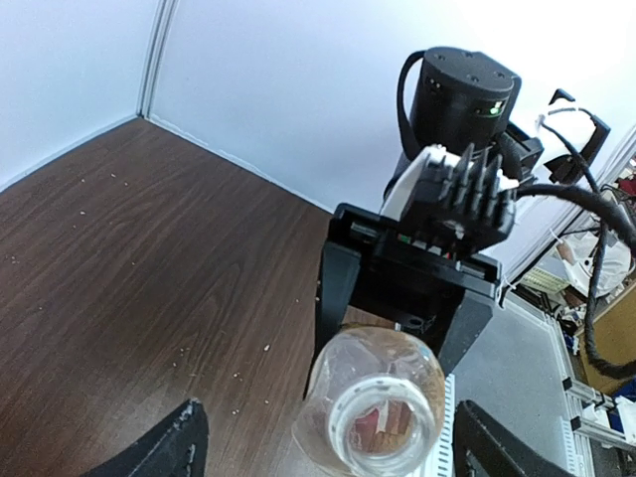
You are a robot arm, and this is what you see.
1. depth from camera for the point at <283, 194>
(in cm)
68.6cm, roughly.
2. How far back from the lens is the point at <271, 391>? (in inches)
About 15.1in from the camera.
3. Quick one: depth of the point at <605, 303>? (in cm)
About 228.2cm from the camera.
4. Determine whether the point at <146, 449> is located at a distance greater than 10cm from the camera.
no
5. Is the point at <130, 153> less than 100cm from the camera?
yes
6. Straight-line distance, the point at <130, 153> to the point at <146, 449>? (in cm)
Just about 66.3cm.
